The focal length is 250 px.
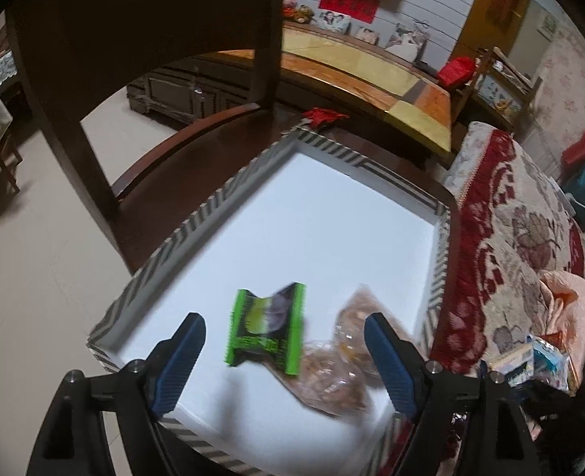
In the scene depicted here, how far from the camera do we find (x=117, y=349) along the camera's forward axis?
0.474 feet

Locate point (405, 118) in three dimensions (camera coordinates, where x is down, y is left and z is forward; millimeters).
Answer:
(-268, -251, 457)

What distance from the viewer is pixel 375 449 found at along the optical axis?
0.13 m

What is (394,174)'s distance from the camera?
27.5cm

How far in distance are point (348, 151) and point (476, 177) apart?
1.120 feet

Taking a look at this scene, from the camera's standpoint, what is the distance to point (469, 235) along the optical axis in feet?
1.10

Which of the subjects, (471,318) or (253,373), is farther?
(471,318)

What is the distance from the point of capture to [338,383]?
0.14 meters

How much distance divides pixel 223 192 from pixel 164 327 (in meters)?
0.13

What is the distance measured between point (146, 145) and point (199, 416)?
1109mm

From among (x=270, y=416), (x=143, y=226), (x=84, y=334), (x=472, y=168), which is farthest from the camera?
(x=84, y=334)

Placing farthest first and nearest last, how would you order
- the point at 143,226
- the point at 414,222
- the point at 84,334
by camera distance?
the point at 84,334
the point at 414,222
the point at 143,226

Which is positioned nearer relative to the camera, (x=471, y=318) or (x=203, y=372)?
(x=203, y=372)

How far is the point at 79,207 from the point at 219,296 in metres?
0.92

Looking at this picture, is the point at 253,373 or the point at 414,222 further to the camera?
the point at 414,222

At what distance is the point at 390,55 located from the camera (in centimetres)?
123.6

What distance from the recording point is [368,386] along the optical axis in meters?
0.17

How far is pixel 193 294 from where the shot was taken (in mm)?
187

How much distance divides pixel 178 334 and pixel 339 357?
111mm

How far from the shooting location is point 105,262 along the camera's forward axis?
1.984 ft

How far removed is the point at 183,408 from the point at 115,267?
0.66 meters

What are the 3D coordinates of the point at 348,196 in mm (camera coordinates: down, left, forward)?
(-50, -67, 286)

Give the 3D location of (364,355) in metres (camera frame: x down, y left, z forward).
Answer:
(0.080, -0.050, 0.149)
